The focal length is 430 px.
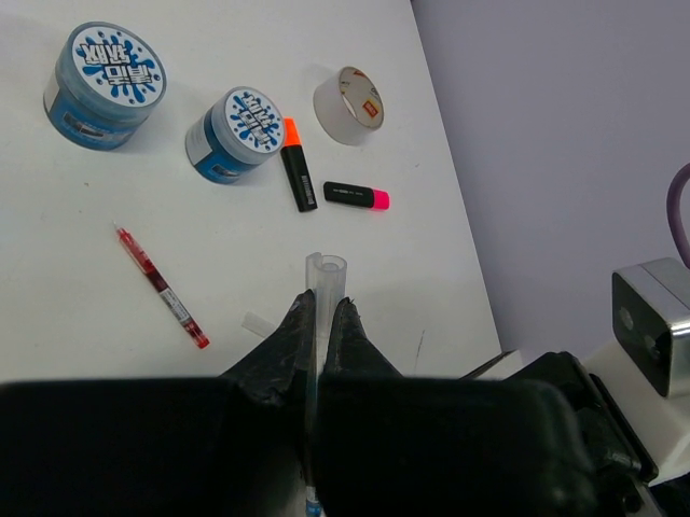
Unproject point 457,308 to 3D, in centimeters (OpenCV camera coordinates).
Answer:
(17.5, 7.2, 65.9)

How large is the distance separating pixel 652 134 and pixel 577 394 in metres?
0.592

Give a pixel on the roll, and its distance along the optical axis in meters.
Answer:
(105, 70), 0.279 meters

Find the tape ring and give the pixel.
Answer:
[349, 105]

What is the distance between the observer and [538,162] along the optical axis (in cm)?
70.3

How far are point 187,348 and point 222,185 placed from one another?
15.7cm

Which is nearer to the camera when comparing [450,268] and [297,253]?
[297,253]

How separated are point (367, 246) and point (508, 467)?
50.9cm

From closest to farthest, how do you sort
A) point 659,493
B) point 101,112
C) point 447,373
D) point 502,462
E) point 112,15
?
point 502,462 → point 659,493 → point 101,112 → point 112,15 → point 447,373

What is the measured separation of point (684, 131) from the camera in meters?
0.574

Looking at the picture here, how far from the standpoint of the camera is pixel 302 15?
55.4 centimetres

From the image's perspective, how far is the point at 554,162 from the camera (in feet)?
2.252

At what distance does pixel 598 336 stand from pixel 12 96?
0.775 m

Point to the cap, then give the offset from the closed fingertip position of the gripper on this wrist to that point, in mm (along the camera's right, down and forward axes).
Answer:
(325, 282), offset (-1, -10, -9)

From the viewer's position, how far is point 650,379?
16.7 centimetres

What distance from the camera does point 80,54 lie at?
269 mm

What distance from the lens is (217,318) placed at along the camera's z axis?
372 millimetres

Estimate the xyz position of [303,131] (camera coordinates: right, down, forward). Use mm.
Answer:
(-49, -155, 503)

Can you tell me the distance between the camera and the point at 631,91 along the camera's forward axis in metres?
0.609

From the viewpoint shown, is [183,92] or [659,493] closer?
[659,493]
